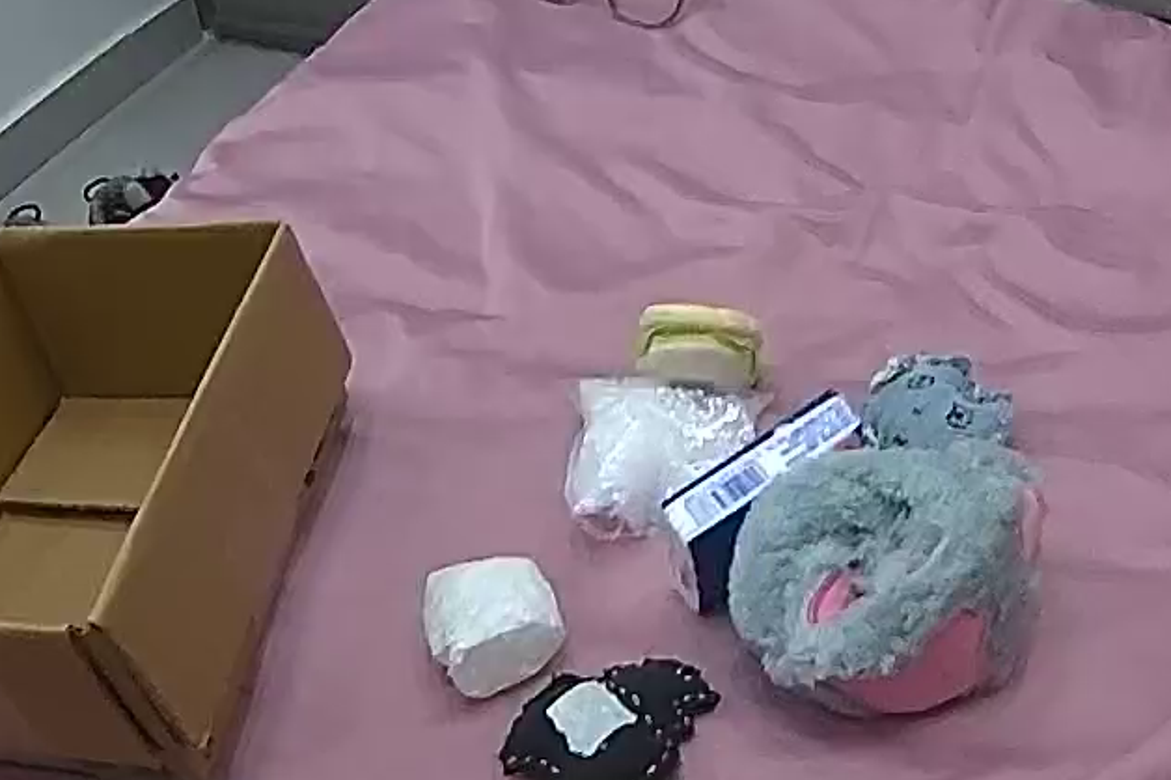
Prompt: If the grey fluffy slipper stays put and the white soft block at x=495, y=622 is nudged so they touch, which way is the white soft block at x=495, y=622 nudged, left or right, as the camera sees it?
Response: right

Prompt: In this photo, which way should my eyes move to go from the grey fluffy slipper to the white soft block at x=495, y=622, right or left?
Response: left

